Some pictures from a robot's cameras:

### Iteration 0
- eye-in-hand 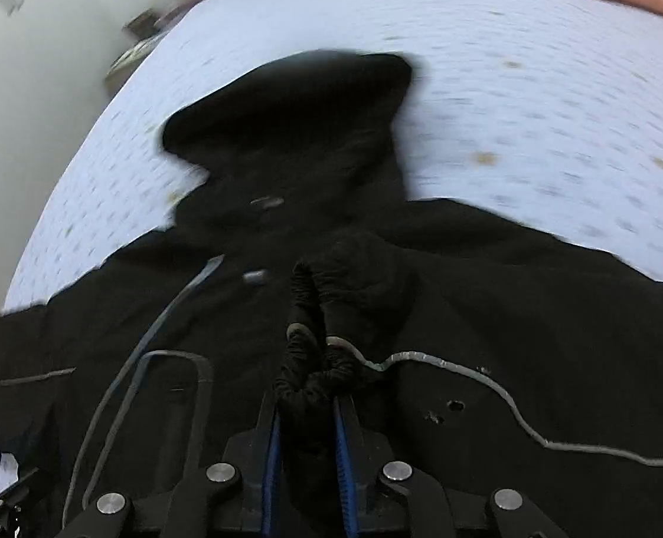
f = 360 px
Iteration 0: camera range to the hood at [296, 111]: 322 mm

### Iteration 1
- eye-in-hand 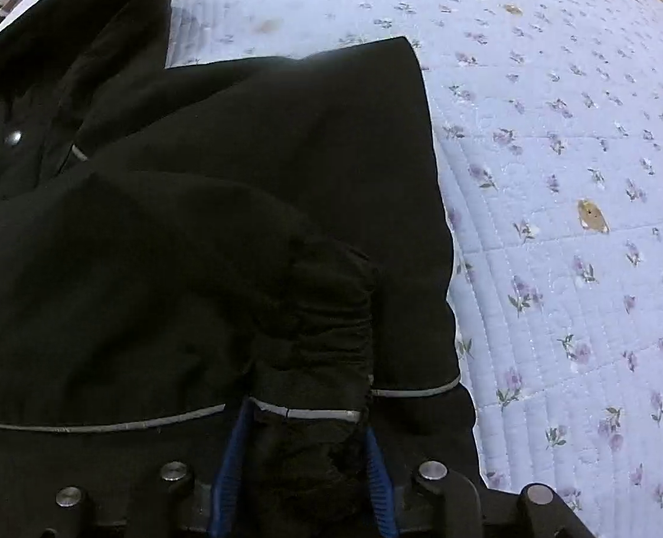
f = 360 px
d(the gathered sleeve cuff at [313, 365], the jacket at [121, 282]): 72 mm
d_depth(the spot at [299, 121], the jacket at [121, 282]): 25 mm
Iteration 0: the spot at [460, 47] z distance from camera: 452 mm
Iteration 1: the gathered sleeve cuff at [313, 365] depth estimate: 107 mm
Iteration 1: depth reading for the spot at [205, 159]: 128 mm
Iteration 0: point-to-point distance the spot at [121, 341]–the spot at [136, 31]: 1812 mm
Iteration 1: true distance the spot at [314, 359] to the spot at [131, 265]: 71 mm
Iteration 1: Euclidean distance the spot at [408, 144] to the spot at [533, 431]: 125 mm
